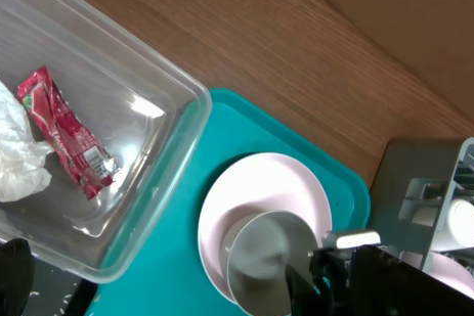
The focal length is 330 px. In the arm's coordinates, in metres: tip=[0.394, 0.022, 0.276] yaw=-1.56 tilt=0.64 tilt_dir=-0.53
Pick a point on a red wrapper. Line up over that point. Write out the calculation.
Red wrapper: at (91, 168)
Spot straight below the gripper: (99, 191)
Gap right in the picture ≈ -0.011 m
Gap up in the picture ≈ 0.024 m
Picture right, in the arm's axes = (cos(yaw), sin(yaw)) = (cos(-1.56), sin(-1.56)) = (0.011, -1.000)
Picture up, in the arm's axes = (-sin(yaw), cos(yaw)) = (1.000, 0.011)
Move = gap right × picture right + gap up × picture up = -0.011 × (0.011, -1.000) + 0.024 × (1.000, 0.011) = (0.024, 0.011) m
New position = tip + move = (0.394, 0.022) + (0.024, 0.011) = (0.418, 0.033) m
Length of the move = √(0.024² + 0.011²) = 0.026 m
Lined up before moving (within 0.02 m)? 0.026 ≥ 0.02, so no
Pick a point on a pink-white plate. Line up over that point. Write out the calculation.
Pink-white plate: at (266, 184)
Spot straight below the gripper: (99, 191)
Gap right in the picture ≈ 0.204 m
Gap up in the picture ≈ 0.006 m
Picture right, in the arm's axes = (cos(yaw), sin(yaw)) = (cos(-1.56), sin(-1.56)) = (0.011, -1.000)
Picture up, in the arm's axes = (-sin(yaw), cos(yaw)) = (1.000, 0.011)
Move = gap right × picture right + gap up × picture up = 0.204 × (0.011, -1.000) + 0.006 × (1.000, 0.011) = (0.008, -0.204) m
New position = tip + move = (0.394, 0.022) + (0.008, -0.204) = (0.402, -0.182) m
Length of the move = √(0.008² + (-0.204)²) = 0.204 m
Lined up before moving (within 0.02 m)? 0.204 ≥ 0.02, so no
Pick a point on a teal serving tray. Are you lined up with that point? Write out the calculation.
Teal serving tray: at (164, 291)
Spot straight below the gripper: (99, 191)
Gap right in the picture ≈ 0.075 m
Gap up in the picture ≈ -0.114 m
Picture right, in the arm's axes = (cos(yaw), sin(yaw)) = (cos(-1.56), sin(-1.56)) = (0.011, -1.000)
Picture up, in the arm's axes = (-sin(yaw), cos(yaw)) = (1.000, 0.011)
Move = gap right × picture right + gap up × picture up = 0.075 × (0.011, -1.000) + (-0.114) × (1.000, 0.011) = (-0.113, -0.076) m
New position = tip + move = (0.394, 0.022) + (-0.113, -0.076) = (0.281, -0.054) m
Length of the move = √((-0.113)² + (-0.076)²) = 0.136 m
Lined up (within 0.02 m)? 0.136 ≥ 0.02, so no
